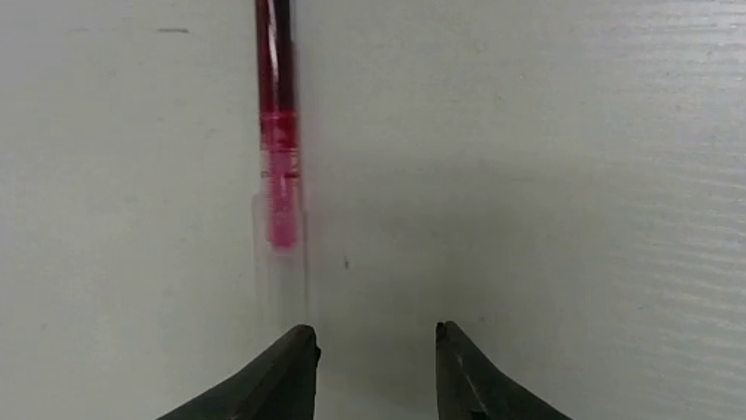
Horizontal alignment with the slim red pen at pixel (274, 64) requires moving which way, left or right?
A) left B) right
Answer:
A
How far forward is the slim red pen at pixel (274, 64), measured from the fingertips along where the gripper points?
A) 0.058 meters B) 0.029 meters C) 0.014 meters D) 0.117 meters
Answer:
A
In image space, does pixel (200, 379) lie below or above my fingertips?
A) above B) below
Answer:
B
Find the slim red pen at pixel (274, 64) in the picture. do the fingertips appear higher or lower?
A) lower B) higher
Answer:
A
